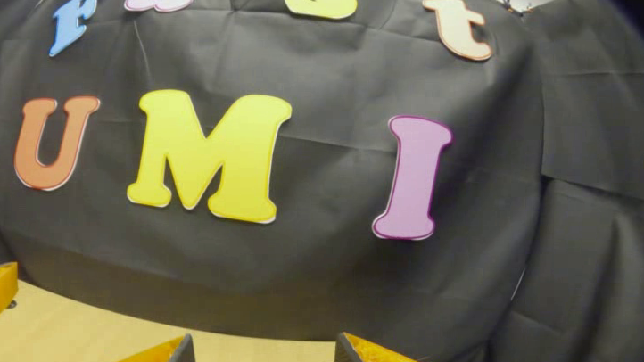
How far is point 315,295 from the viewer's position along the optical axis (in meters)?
0.62

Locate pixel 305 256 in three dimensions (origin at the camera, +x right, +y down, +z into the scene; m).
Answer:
(-0.033, 0.188, 0.608)

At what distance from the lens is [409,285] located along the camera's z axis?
0.64m

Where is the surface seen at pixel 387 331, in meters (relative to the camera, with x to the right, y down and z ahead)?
(0.191, 0.433, 0.638)

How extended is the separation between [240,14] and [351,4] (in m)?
0.32

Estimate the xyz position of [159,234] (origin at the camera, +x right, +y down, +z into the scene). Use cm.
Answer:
(-36.4, 13.1, 55.6)

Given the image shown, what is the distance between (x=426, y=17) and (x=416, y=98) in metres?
0.37

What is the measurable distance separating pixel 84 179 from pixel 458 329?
108.8 cm

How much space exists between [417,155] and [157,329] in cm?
78.2

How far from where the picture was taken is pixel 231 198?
0.59 meters

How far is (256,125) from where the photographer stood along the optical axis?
613 mm

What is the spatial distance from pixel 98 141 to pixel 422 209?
0.80m

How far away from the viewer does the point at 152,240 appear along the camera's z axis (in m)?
0.55

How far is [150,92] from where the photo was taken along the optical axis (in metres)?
0.57

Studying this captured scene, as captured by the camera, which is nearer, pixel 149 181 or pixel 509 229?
pixel 149 181

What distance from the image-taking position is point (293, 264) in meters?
0.60

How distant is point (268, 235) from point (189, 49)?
22.19 inches

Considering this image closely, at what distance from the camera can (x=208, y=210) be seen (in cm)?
58.8

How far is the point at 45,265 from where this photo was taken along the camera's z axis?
455 mm

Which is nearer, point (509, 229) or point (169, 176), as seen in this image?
point (169, 176)
